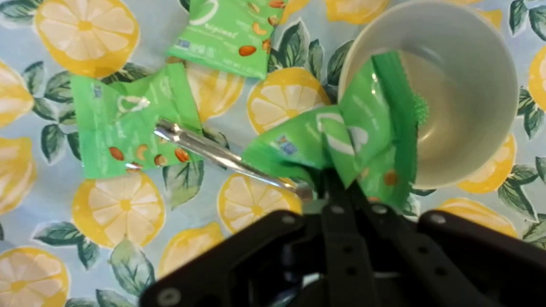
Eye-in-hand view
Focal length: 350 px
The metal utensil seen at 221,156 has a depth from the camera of 31.7 cm.
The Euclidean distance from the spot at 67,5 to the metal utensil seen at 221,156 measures 17.9 cm.
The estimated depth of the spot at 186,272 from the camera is 9.4 cm.
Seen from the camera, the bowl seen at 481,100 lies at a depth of 30.5 cm.
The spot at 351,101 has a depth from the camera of 15.4 cm.
